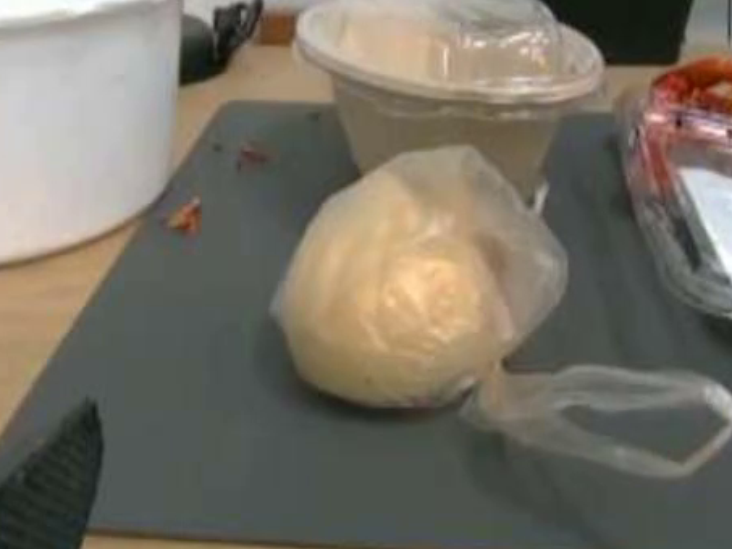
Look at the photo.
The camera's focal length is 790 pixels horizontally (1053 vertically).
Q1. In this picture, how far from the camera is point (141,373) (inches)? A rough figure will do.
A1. 12 inches

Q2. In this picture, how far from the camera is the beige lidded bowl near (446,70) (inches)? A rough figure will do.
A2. 14 inches

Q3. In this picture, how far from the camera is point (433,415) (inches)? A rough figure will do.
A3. 11 inches

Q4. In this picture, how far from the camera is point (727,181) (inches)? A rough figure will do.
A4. 16 inches

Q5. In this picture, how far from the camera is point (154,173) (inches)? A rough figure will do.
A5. 17 inches

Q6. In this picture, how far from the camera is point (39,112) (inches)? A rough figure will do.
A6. 14 inches

